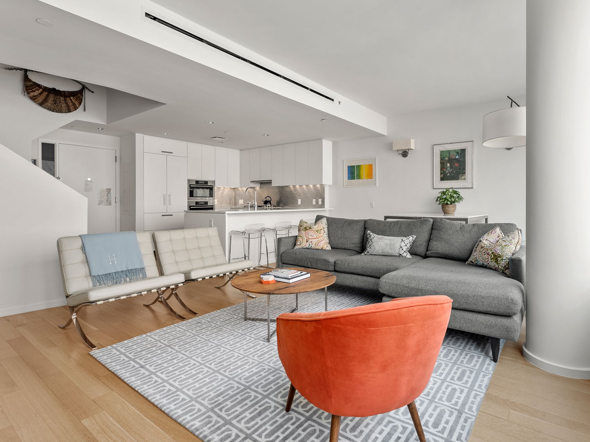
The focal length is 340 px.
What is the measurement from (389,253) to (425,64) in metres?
2.39

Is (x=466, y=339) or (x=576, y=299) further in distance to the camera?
(x=466, y=339)

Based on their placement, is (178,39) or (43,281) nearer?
(178,39)

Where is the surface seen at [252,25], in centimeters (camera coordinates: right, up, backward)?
(-40, 192, -329)

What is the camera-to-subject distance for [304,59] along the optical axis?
402 centimetres

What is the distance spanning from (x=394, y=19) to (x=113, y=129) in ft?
17.8

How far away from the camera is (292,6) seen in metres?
2.95

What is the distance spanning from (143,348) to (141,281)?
0.68 metres

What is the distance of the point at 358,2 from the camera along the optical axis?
9.32 feet

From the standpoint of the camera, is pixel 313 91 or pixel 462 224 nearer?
pixel 462 224

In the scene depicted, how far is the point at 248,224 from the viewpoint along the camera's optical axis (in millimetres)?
5894

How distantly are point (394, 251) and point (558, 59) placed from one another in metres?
2.39

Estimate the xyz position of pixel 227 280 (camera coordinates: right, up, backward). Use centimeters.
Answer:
(-88, -78, -470)

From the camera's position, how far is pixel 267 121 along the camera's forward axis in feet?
18.4

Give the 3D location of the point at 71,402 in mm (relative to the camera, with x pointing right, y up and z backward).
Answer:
(-1258, -1029, -2119)

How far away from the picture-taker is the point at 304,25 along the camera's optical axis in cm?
325

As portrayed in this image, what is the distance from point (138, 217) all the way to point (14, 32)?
4141 millimetres

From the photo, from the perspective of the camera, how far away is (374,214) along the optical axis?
6919 millimetres

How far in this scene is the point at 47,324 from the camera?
11.3ft

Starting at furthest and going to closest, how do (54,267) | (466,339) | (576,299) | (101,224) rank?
(101,224) > (54,267) > (466,339) > (576,299)

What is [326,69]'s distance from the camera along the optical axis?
4.29m

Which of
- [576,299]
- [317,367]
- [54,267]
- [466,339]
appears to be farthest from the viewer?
[54,267]

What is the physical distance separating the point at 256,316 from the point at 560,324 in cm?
251
